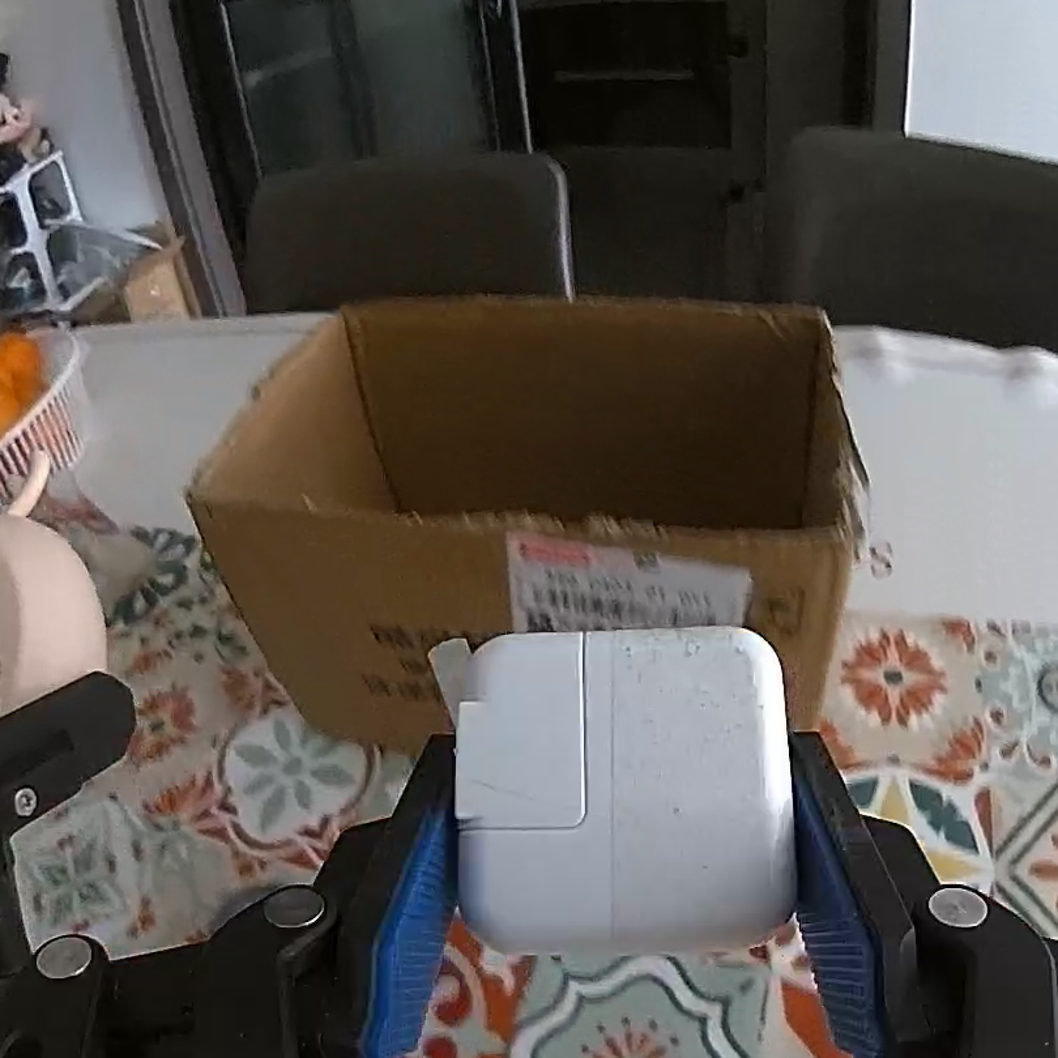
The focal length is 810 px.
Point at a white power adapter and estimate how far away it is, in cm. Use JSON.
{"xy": [631, 786], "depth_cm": 9.9}
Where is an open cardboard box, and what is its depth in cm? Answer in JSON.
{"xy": [532, 486], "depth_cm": 42.4}
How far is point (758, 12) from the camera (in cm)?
132.1
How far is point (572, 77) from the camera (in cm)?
295.8
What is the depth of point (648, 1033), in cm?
26.6
